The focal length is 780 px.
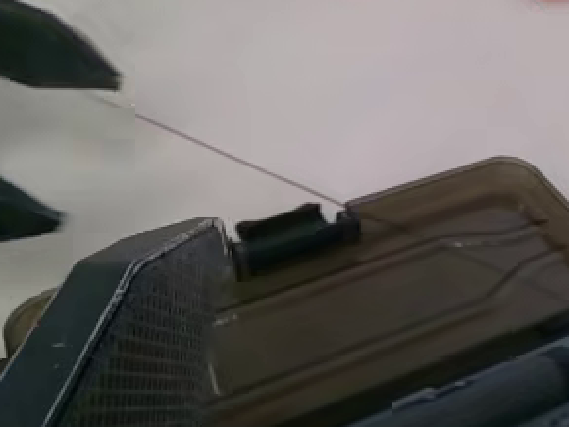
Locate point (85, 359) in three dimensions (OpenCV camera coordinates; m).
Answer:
(-0.016, 0.012, 0.067)

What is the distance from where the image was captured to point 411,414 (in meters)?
0.225

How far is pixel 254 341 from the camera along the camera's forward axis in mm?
257

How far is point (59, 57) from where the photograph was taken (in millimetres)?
299

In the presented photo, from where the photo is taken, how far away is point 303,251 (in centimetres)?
28.3

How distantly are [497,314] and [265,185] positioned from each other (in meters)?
0.115

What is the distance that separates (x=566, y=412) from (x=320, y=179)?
5.70 inches

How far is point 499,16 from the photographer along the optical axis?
42.2cm

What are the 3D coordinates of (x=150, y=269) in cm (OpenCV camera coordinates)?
(-1.3, 0.6, 8.0)

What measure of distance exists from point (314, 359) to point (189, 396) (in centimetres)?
16.3

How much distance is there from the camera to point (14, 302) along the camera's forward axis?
285 millimetres

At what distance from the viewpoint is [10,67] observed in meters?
0.298

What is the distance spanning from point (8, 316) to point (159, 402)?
0.707ft

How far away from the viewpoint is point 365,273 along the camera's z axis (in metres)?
0.274

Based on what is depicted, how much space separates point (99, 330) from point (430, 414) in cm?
17.3

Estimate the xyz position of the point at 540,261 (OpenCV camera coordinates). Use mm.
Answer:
(91, 17, 268)

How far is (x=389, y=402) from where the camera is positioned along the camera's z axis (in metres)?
0.242

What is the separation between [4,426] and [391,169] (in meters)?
0.278

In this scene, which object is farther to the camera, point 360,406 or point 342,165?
point 342,165
